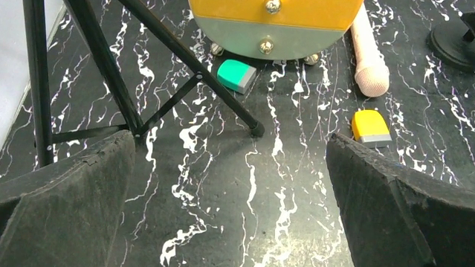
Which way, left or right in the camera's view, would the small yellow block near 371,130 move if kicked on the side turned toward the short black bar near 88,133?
right
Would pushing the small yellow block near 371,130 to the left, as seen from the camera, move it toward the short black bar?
yes
